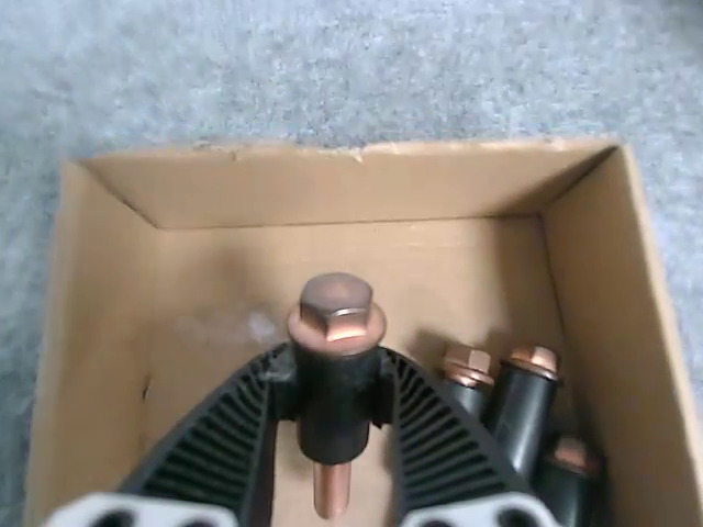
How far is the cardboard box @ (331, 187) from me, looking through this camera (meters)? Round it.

~0.16 meters

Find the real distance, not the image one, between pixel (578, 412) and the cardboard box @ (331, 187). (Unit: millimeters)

~114 millimeters

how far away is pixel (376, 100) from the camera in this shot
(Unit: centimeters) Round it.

~20 centimeters

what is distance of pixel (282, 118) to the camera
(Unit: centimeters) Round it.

~20 centimeters

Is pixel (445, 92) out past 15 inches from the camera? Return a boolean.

False

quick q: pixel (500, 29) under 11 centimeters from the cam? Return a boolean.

False

